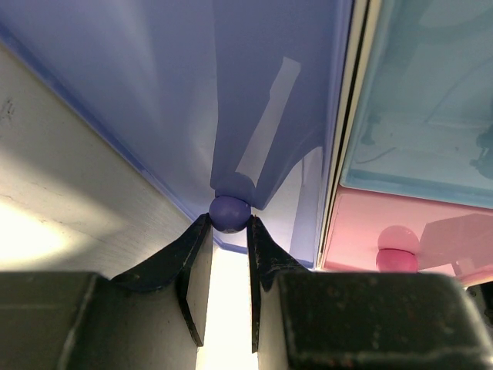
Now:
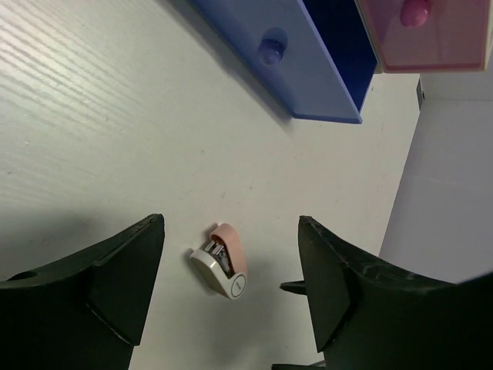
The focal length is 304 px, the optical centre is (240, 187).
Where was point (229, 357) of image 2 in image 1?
out of view
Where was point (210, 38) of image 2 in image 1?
hidden
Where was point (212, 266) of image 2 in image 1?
out of view
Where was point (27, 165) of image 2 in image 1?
out of view
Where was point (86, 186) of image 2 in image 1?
out of view
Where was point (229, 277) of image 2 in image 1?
out of view
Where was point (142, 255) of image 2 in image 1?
on the gripper
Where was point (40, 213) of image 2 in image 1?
out of view
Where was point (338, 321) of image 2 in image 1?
on the gripper
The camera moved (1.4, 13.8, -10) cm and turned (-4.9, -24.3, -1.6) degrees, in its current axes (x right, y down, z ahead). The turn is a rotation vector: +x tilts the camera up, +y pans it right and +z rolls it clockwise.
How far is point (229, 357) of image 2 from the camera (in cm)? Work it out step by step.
Match in image 1: out of view, so can't triangulate
Estimated depth ≈ 33.7 cm
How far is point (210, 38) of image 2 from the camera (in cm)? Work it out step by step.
Match in image 1: hidden, so can't triangulate
Estimated depth ≈ 22.9 cm
